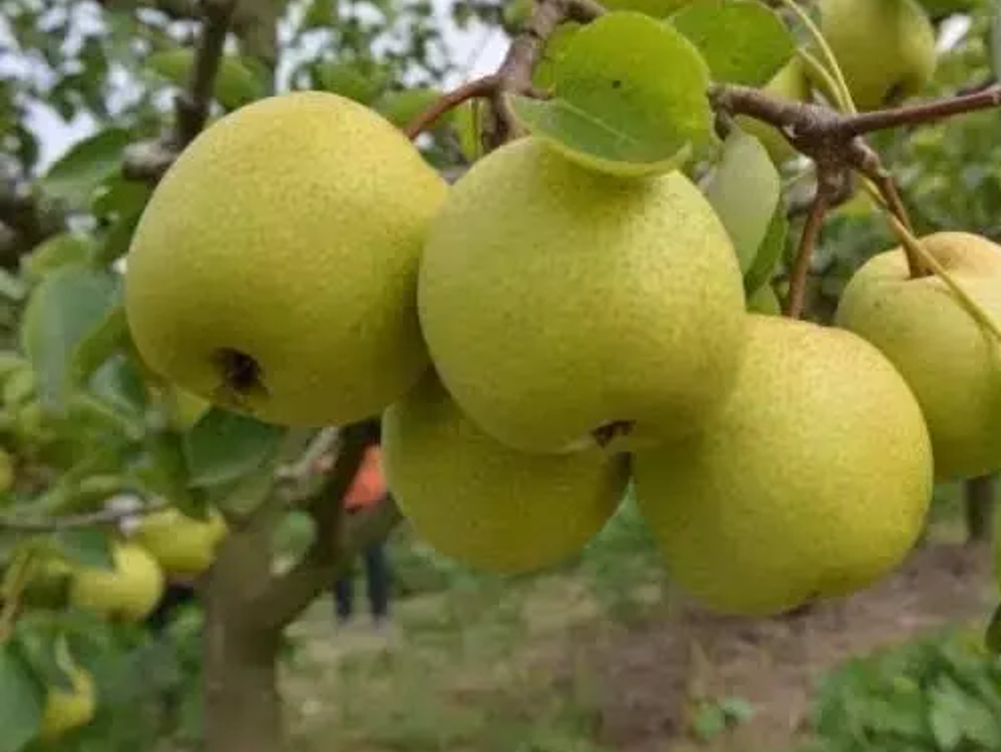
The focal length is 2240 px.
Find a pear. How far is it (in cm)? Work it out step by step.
Location: (287, 263)
Edges: (238, 408), (339, 97)
Size in pixels = sqrt((339 - 238)^2 + (408 - 97)^2) = 327 px
Real size: about 8.1 cm
Depth = focal length * real size / size in pixels = 2240 * 8.1 / 327 = 55.5 cm
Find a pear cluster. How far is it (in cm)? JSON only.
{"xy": [577, 347], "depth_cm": 53.6}
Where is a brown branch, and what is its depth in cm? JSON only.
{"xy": [951, 105], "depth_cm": 55.4}
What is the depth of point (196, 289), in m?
0.551
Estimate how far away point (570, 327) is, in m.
0.534
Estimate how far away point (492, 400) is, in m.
0.539
